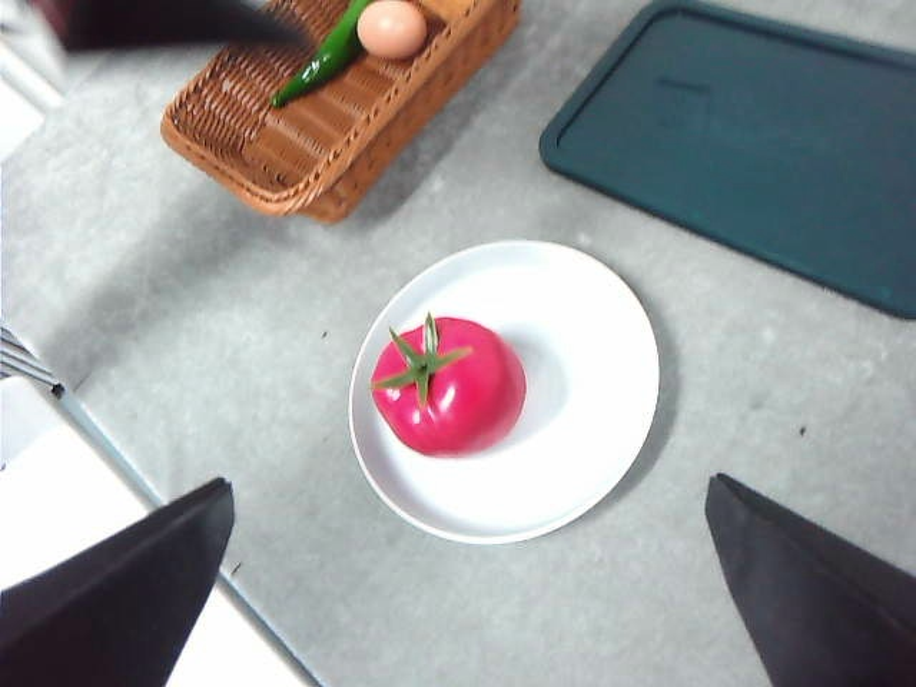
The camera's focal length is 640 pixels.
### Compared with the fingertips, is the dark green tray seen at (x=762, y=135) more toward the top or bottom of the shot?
Top.

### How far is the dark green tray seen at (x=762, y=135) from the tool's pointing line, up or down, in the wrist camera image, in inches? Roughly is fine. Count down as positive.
-2

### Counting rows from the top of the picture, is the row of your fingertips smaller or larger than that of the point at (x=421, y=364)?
Larger.

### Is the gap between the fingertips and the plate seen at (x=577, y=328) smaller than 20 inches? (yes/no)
Yes.

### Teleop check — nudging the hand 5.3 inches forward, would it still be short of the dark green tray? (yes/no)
Yes.

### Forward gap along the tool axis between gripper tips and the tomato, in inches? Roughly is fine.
8

